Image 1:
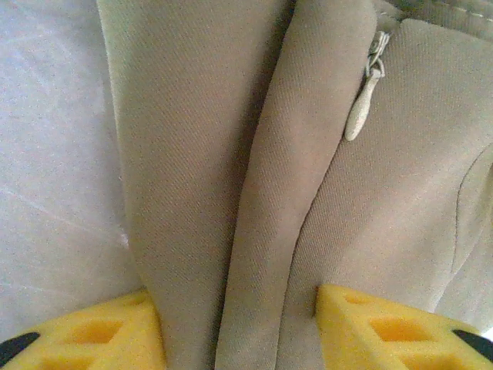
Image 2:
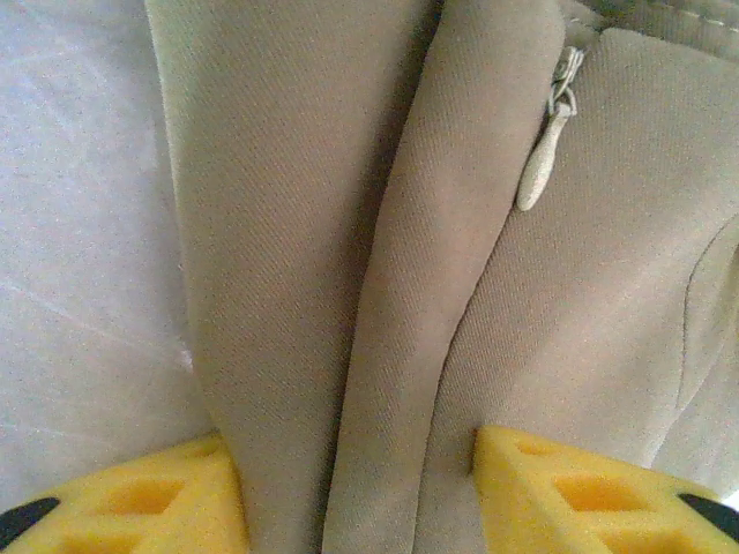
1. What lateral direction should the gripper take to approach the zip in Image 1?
right
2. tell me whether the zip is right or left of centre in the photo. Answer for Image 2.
right
